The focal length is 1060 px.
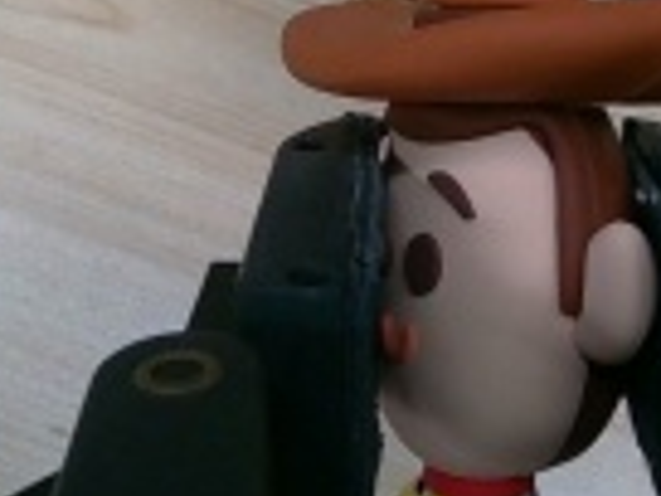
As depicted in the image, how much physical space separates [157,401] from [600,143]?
0.148ft

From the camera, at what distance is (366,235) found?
0.091 m

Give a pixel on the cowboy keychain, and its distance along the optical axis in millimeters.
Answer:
(488, 294), 90 millimeters

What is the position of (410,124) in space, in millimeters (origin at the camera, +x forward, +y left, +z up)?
(97, -8, 12)

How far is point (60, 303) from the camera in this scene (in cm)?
21.3

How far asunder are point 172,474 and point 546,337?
0.037m

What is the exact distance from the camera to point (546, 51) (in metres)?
0.086

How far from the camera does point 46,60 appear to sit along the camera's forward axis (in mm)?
208

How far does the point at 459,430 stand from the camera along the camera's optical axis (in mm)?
92

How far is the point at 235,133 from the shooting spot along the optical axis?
207 mm

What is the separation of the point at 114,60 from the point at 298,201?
0.128 m

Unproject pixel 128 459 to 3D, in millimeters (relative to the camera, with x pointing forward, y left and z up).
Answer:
(66, 12, -13)

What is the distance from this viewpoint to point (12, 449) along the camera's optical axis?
217 millimetres

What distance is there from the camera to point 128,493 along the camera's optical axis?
0.207ft

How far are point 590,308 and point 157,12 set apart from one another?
0.140m
